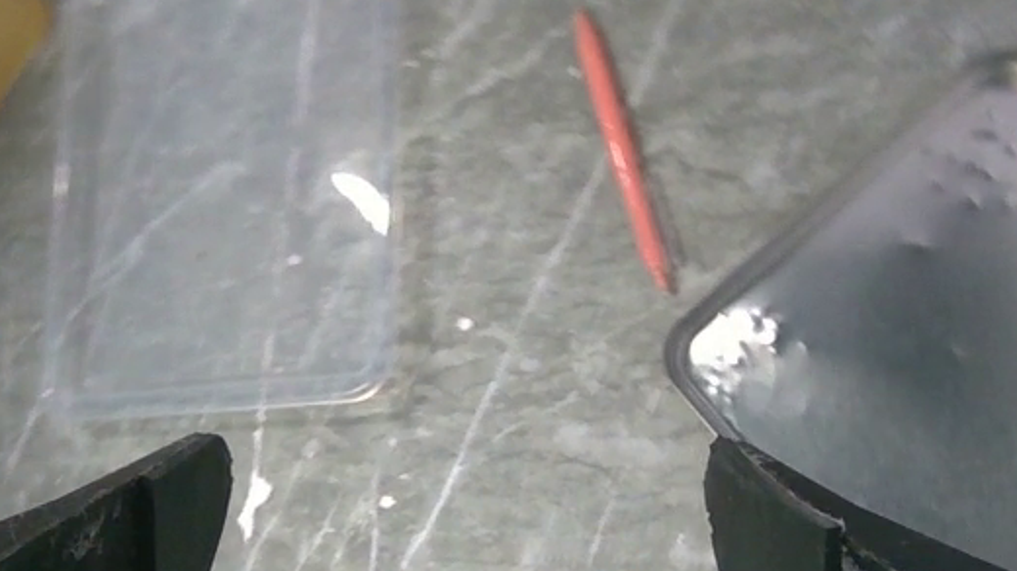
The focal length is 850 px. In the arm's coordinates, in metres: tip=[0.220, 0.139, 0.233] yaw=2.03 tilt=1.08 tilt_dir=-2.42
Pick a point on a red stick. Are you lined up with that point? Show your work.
Red stick: pixel (589, 42)
Where the gripper would land, going straight down: (727, 469)
Gap right in the picture ≈ -0.053 m
Gap up in the picture ≈ 0.197 m
Picture right, in the arm's axes = (cos(yaw), sin(yaw)) = (cos(2.03), sin(2.03)) = (-0.443, 0.896)
Picture up, in the arm's axes = (-sin(yaw), cos(yaw)) = (-0.896, -0.443)
Move = gap right × picture right + gap up × picture up = -0.053 × (-0.443, 0.896) + 0.197 × (-0.896, -0.443) = (-0.153, -0.135) m
New position = tip + move = (0.220, 0.139) + (-0.153, -0.135) = (0.067, 0.004) m
Length of the move = √((-0.153)² + (-0.135)²) = 0.204 m
Lined up (within 0.02 m)? 0.204 ≥ 0.02, so no
